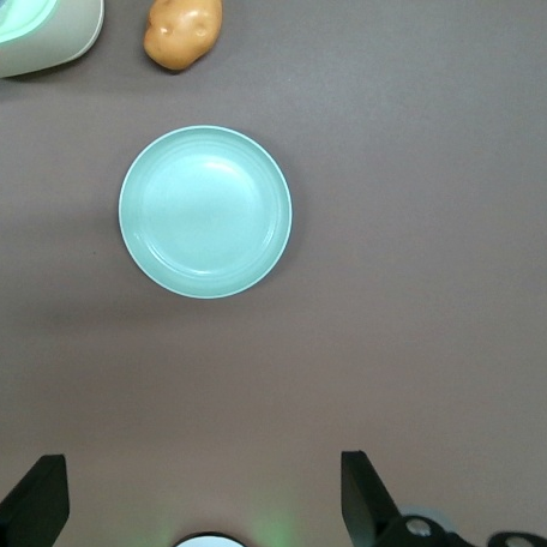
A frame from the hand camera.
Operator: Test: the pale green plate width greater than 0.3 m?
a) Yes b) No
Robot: b
